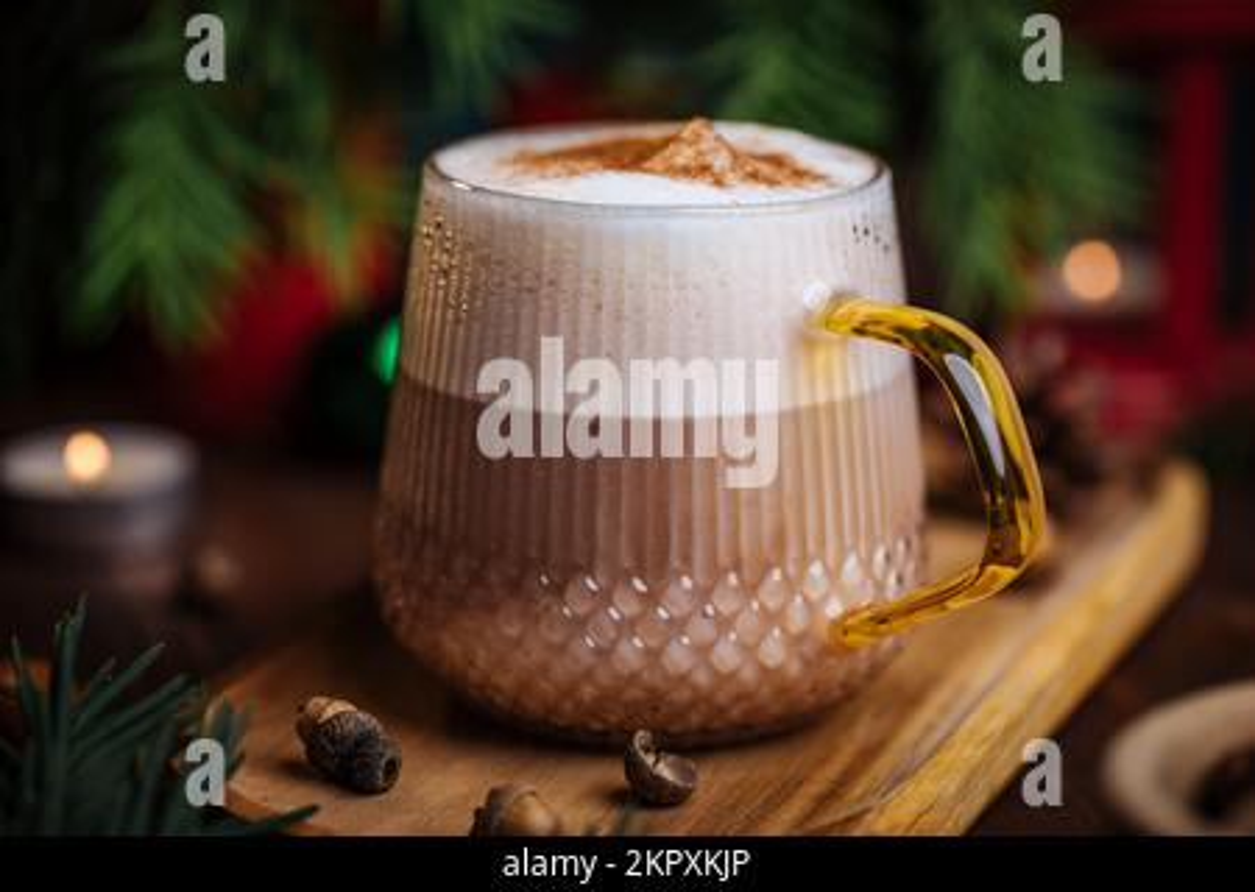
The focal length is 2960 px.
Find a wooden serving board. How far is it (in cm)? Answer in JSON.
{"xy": [768, 781], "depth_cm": 51.6}
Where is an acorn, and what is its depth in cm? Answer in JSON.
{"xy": [347, 745], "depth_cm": 50.9}
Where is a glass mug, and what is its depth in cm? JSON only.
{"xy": [673, 525], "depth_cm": 50.6}
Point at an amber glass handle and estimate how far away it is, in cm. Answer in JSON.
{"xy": [985, 447], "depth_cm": 49.1}
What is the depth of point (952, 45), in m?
0.647
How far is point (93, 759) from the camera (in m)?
0.479
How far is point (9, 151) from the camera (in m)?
0.668
